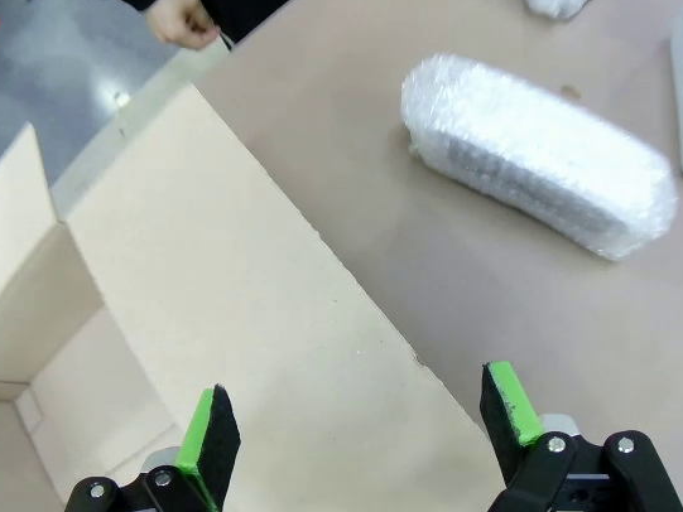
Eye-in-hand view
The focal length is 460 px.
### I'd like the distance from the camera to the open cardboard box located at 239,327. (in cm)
~21.7 cm.

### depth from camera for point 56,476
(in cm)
~34.9 cm.

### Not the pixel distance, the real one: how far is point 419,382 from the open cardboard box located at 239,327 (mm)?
~90 mm.

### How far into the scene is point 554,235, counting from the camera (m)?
~0.292 m.

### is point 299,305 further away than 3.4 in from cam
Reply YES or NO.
YES.

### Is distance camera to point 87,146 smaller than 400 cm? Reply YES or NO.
YES.

